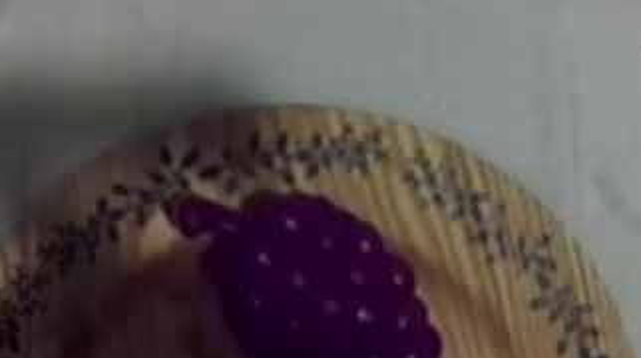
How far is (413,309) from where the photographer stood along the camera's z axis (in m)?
0.322

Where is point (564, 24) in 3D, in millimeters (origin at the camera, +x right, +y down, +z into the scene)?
(117, -75, 354)

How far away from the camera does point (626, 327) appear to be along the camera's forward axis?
0.335m

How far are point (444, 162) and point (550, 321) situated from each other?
0.084m

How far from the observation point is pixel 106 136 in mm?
337

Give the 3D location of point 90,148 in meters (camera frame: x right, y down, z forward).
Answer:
(-0.103, -0.014, 0.336)

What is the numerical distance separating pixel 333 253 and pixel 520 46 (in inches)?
5.19

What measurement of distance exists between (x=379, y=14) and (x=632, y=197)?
5.77 inches

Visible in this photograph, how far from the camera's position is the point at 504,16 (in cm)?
35.4

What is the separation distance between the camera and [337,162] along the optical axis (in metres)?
0.336

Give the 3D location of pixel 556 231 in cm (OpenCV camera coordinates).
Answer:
(10.4, 2.3, 33.0)

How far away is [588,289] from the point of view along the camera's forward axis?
0.323 m

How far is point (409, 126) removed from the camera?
33.9 centimetres

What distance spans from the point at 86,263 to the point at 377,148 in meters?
0.138

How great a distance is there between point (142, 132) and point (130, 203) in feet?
0.107

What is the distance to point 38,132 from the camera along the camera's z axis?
0.335 metres

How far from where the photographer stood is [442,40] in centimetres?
35.2

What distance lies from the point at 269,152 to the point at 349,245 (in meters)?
0.054
